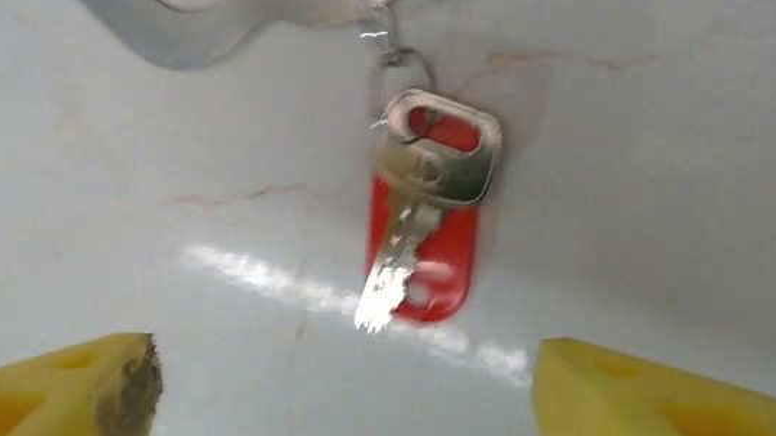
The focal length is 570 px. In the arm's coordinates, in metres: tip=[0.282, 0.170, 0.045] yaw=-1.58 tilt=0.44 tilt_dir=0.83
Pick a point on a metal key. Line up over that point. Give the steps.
Metal key: pixel (433, 177)
Going straight down, the gripper lands at: (394, 289)
Gap right in the picture ≈ 0.008 m
Gap up in the picture ≈ 0.025 m
Picture right, in the arm's axes = (cos(yaw), sin(yaw)) = (cos(-1.58), sin(-1.58)) = (-0.009, -1.000)
Picture up, in the arm's axes = (-sin(yaw), cos(yaw)) = (1.000, -0.009)
Move = gap right · picture right + gap up · picture up = 0.008 · (-0.009, -1.000) + 0.025 · (1.000, -0.009) = (0.025, -0.008) m
Goal = tip + move = (0.282, 0.170) + (0.025, -0.008) = (0.307, 0.162) m
Length of the move = √(0.025² + (-0.008)²) = 0.026 m
Lined up to begin with (within 0.02 m)? 0.026 ≥ 0.02, so no
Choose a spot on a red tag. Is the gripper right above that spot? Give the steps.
Red tag: pixel (439, 283)
Going straight down, the gripper lands at: (394, 289)
Gap right in the picture ≈ 0.009 m
Gap up in the picture ≈ 0.002 m
Picture right, in the arm's axes = (cos(yaw), sin(yaw)) = (cos(-1.58), sin(-1.58)) = (-0.009, -1.000)
Picture up, in the arm's axes = (-sin(yaw), cos(yaw)) = (1.000, -0.009)
Move = gap right · picture right + gap up · picture up = 0.009 · (-0.009, -1.000) + 0.002 · (1.000, -0.009) = (0.002, -0.009) m
Goal = tip + move = (0.282, 0.170) + (0.002, -0.009) = (0.284, 0.161) m
Length of the move = √(0.002² + (-0.009)²) = 0.009 m
Lined up (within 0.02 m)? 0.009 < 0.02, so yes
